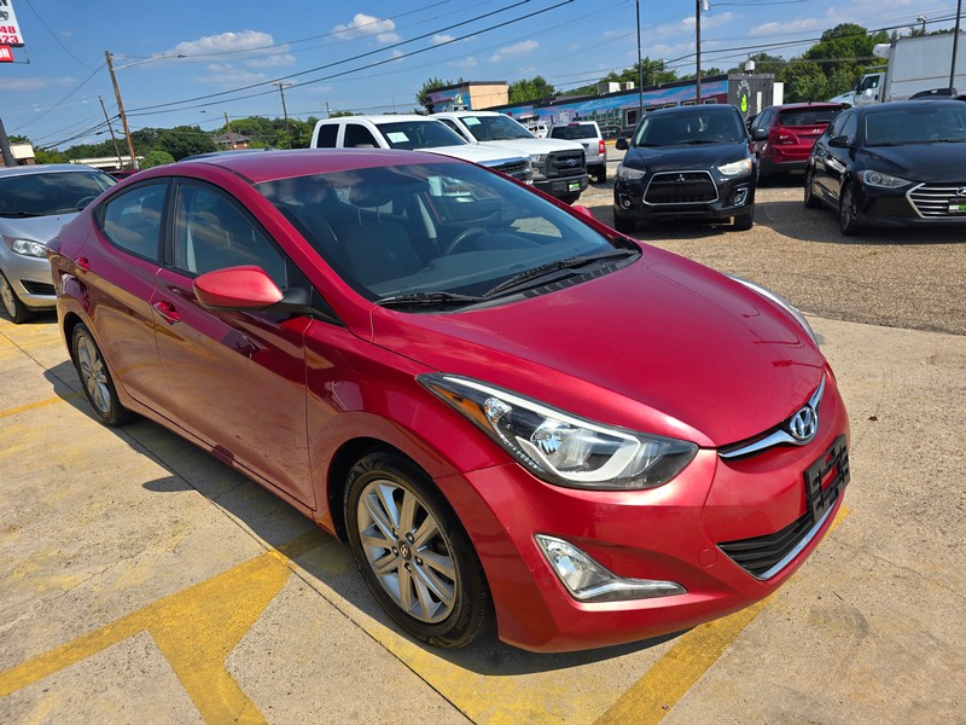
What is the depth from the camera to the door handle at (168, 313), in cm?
261.4
